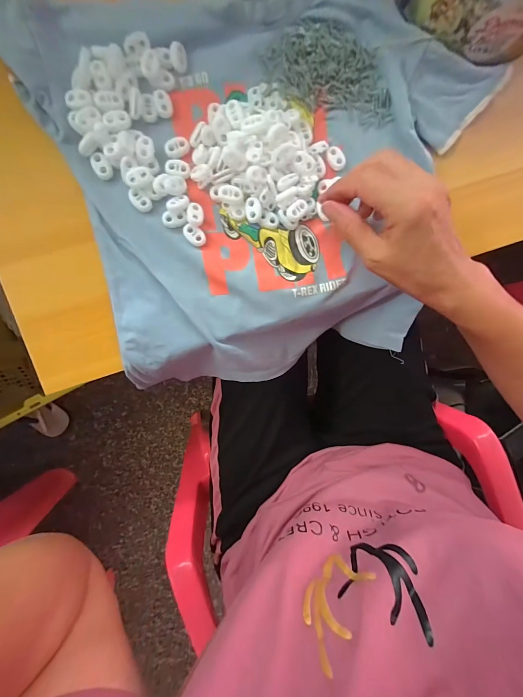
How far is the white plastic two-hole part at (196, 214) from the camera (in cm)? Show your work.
Opposite edges: (195, 202), (195, 227)
Actual size ≈ 2.2 cm
Size in pixels = 227 − 202 = 25 px
Focal length ≈ 290 px
Distance = focal length × actual size / size in pixels = 290 × 2.2 / 25 = 25.5 cm
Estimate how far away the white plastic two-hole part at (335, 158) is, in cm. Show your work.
Opposite edges: (335, 146), (335, 171)
Actual size ≈ 2.5 cm
Size in pixels = 171 − 146 = 25 px
Distance = focal length × actual size / size in pixels = 290 × 2.5 / 25 = 29.0 cm
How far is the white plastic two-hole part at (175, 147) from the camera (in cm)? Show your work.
Opposite edges: (164, 147), (190, 147)
Actual size ≈ 2.3 cm
Size in pixels = 190 − 164 = 26 px
Distance = focal length × actual size / size in pixels = 290 × 2.3 / 26 = 25.7 cm
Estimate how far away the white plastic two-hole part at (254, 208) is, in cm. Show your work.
Opposite edges: (252, 196), (254, 223)
Actual size ≈ 2.5 cm
Size in pixels = √((254 − 252)² + (223 − 196)²) = 27 px
Distance = focal length × actual size / size in pixels = 290 × 2.5 / 27 = 26.9 cm
